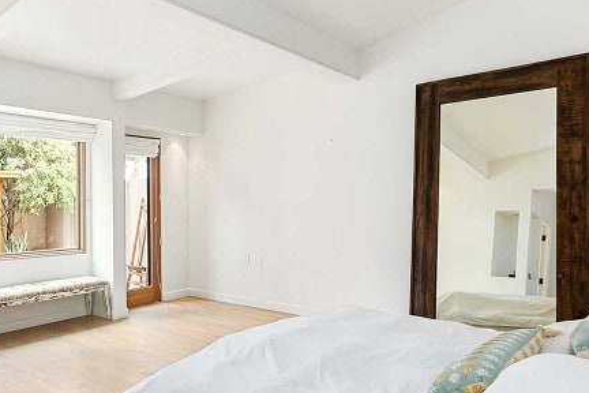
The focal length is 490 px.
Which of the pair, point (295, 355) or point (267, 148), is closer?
point (295, 355)

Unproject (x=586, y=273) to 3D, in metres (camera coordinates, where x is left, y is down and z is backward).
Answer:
(-2.04, 0.56, -3.71)

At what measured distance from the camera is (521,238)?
3968 mm

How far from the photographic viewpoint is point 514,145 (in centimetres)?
406

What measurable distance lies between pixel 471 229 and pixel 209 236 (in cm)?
342

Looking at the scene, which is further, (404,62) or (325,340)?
(404,62)

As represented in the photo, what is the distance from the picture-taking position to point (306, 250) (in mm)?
5428

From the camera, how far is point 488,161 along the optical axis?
4.16 metres

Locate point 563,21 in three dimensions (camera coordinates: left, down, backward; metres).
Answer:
(-1.98, -1.30, -3.99)

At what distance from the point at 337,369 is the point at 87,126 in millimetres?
4435

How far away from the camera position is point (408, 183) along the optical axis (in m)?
4.67

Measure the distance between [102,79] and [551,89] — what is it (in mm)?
4144

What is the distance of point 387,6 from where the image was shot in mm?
4173

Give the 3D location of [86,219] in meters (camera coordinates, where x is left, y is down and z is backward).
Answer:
(2.44, 0.26, -5.40)

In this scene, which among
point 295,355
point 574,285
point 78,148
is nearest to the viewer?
point 295,355

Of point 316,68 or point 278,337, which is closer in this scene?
point 278,337

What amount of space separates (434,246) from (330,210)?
1237 mm

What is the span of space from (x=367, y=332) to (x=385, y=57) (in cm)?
321

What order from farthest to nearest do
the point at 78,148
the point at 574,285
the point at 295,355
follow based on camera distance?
the point at 78,148 > the point at 574,285 > the point at 295,355

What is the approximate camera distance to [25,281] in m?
4.74

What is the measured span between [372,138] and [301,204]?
3.58 ft

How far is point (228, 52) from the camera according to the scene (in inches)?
164

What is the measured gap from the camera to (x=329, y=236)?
206 inches
